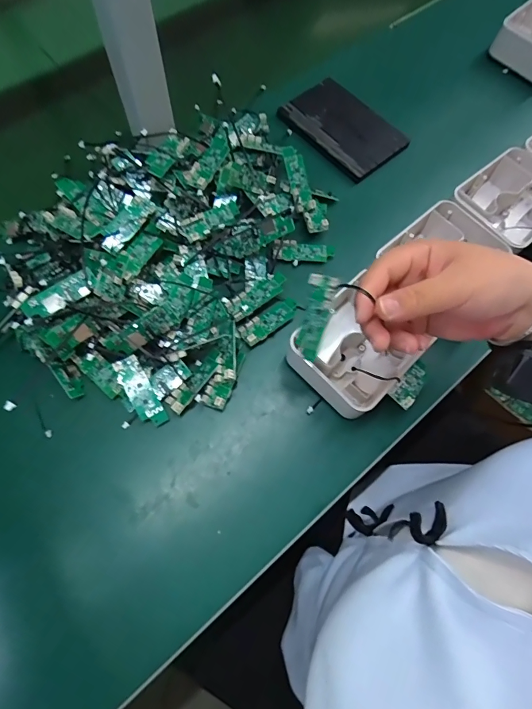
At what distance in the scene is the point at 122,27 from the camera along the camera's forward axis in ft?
1.098

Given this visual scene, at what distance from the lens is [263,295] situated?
41.7 centimetres

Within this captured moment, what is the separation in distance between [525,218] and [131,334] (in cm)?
46.3

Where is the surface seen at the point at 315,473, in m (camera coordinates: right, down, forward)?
(0.046, 0.110, 0.367)

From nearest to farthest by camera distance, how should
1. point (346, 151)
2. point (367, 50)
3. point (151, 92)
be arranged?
1. point (151, 92)
2. point (346, 151)
3. point (367, 50)

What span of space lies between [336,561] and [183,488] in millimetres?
165

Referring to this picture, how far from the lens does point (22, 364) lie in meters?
0.390

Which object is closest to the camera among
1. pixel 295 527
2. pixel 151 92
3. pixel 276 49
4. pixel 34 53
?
pixel 295 527

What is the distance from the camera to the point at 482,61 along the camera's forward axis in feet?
2.015

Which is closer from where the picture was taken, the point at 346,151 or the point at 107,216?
the point at 107,216

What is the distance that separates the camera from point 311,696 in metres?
0.228

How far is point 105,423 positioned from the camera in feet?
1.236

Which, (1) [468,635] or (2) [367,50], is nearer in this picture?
(1) [468,635]

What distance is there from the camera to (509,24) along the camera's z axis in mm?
556

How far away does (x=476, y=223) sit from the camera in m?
0.436

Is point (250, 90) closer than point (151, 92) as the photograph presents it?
No

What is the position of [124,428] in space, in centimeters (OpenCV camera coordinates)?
(-13.3, 7.0, 37.6)

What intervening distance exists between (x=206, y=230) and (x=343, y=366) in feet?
0.649

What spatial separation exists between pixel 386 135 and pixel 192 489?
18.96 inches

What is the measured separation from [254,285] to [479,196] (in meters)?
0.325

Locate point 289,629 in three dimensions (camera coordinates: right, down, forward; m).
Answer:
(0.027, 0.306, 0.443)

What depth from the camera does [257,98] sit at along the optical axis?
122.9 centimetres

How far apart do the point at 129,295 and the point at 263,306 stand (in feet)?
0.445
